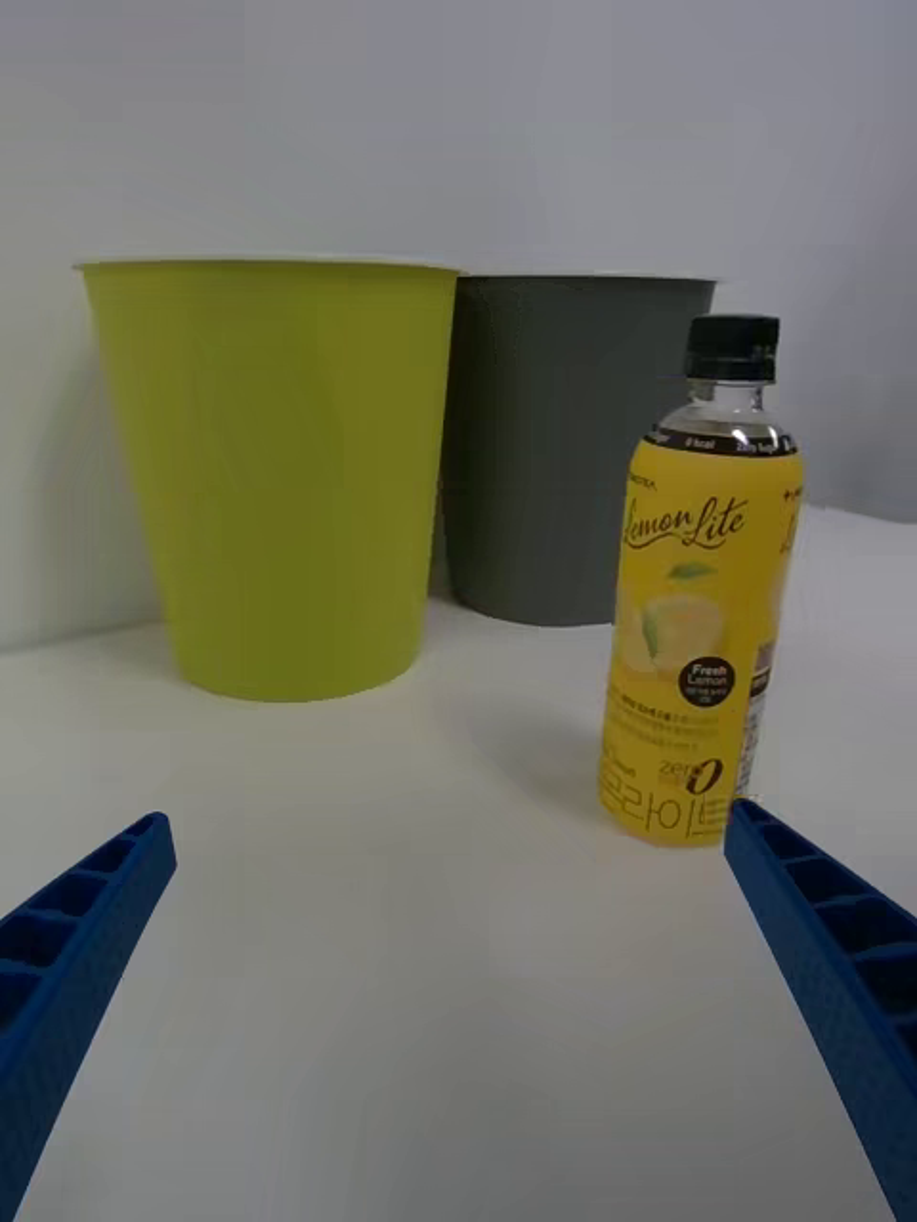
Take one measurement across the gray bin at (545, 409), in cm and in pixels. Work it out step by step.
Real span: about 22.6 cm
Edge pixels: (556, 624), (586, 278)
Span in the image = sqrt((586 - 556)^2 + (624 - 278)^2) = 347 px
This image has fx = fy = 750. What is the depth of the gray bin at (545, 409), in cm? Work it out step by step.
Depth = focal length * real span / span in the image = 750 * 22.6 / 347 = 48.8 cm
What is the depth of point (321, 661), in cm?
42.1
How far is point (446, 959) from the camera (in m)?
0.249
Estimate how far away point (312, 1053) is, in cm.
21.5
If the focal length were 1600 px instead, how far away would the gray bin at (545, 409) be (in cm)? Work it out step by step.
Depth = focal length * real span / span in the image = 1600 * 22.6 / 347 = 104.2 cm
